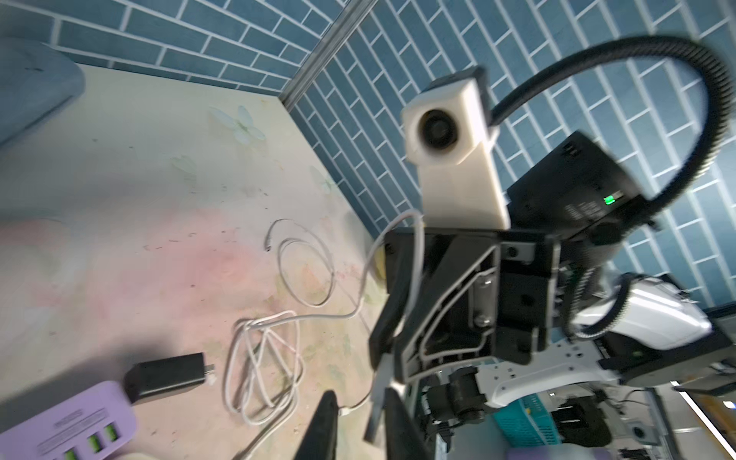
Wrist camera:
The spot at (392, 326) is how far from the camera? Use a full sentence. The distance from the camera to the spot at (392, 326) is 14.2 cm.
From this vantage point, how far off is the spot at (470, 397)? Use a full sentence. The distance between the lens and the spot at (470, 397) is 51.5 cm.
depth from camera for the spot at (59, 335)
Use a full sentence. The scene depth at the spot at (59, 335) is 21.7 cm.
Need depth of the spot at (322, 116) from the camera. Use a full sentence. From the lens, the spot at (322, 116) is about 72.0 cm away.
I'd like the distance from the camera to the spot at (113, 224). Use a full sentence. The z-distance from the camera to the spot at (113, 224) is 28.2 cm.
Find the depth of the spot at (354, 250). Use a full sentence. The spot at (354, 250) sits 63.6 cm from the camera.
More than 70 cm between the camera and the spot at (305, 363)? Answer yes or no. no
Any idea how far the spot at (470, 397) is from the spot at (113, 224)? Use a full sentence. The actual distance between the spot at (470, 397) and the spot at (113, 224) is close to 62.4 cm.
